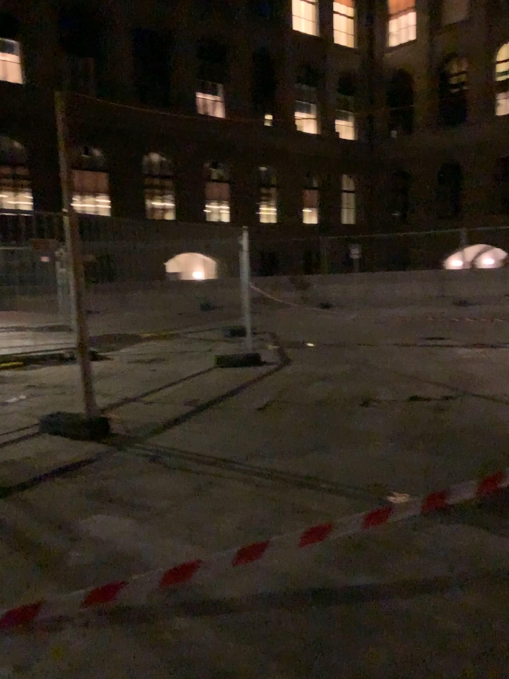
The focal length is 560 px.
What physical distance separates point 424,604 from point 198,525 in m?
1.30

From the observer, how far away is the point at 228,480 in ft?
12.5

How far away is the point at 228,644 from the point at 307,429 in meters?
2.73

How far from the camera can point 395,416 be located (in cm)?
495

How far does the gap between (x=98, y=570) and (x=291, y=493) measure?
4.26 feet

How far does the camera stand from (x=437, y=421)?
4.74 m

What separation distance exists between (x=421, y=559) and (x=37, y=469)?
2.75 m

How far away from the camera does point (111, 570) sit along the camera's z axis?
2.72 meters

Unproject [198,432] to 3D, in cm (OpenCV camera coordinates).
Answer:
(-47, 87, 488)

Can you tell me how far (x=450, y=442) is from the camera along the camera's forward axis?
14.0ft

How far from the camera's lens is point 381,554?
275 cm

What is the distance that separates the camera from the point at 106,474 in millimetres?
3965

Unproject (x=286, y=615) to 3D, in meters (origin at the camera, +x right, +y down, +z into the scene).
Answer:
(0.13, 1.15, 2.29)

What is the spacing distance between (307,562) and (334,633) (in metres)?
0.55

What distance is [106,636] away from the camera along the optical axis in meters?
2.23

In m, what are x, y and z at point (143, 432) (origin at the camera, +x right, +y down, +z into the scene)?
(-0.96, 0.87, 4.90)

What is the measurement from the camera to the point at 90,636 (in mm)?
2232
